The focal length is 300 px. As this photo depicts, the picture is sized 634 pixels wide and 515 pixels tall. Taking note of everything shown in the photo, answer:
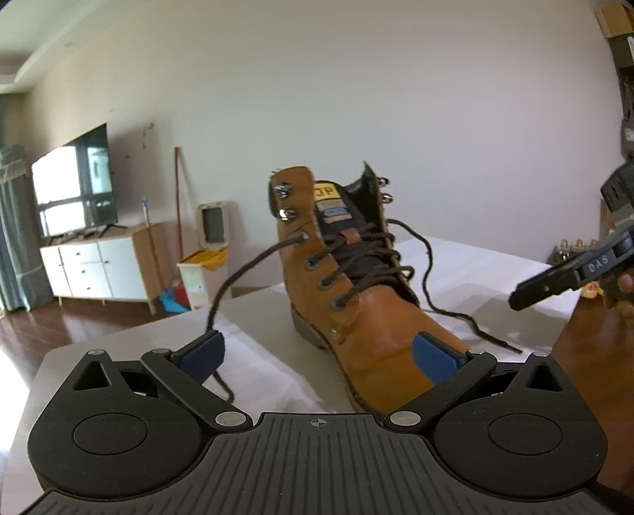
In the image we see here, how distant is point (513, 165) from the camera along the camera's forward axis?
4.790 feet

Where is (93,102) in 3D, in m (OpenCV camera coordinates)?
(-1.825, -1.307, 1.652)

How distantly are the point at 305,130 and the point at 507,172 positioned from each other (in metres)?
1.248

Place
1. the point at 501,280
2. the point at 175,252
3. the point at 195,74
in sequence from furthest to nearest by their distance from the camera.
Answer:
the point at 175,252 → the point at 195,74 → the point at 501,280

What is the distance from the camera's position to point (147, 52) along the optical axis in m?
1.491

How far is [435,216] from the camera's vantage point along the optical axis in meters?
1.656

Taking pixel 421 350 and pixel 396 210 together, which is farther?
pixel 396 210

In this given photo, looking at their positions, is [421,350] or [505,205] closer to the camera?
[421,350]

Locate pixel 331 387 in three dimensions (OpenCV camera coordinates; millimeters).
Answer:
(14, 114, 256)

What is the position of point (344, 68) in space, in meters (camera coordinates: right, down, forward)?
(0.158, -1.101, 1.433)

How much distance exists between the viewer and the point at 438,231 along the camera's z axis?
168.4cm

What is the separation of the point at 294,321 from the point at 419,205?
1.493 meters

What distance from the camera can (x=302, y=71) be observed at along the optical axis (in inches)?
57.92

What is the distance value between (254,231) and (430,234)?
108.5cm

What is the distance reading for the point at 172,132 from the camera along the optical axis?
5.541 ft

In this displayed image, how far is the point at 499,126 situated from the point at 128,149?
2491 mm

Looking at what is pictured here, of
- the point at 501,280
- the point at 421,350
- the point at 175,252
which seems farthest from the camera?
the point at 175,252

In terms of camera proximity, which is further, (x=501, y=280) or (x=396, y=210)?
(x=396, y=210)

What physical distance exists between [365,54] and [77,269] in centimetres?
252.8

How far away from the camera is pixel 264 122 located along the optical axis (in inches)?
63.29

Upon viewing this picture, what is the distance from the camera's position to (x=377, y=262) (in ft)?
0.803

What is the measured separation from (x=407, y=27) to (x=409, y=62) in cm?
24.5

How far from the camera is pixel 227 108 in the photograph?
63.00 inches
